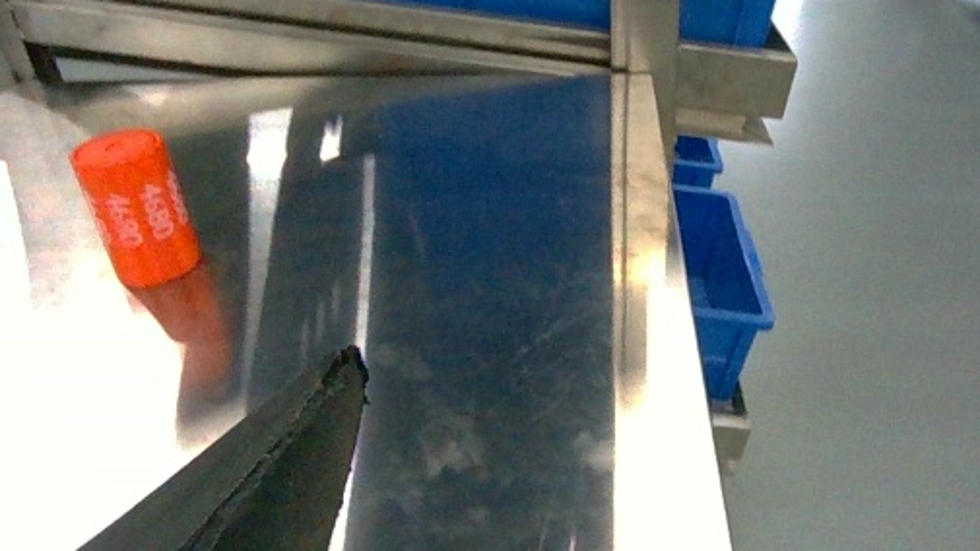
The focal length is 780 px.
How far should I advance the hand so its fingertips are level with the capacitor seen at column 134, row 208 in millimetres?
293 mm.

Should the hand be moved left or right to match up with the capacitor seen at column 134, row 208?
Left.

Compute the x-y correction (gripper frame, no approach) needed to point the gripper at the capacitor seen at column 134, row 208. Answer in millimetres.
Left 276 mm, then down 154 mm.

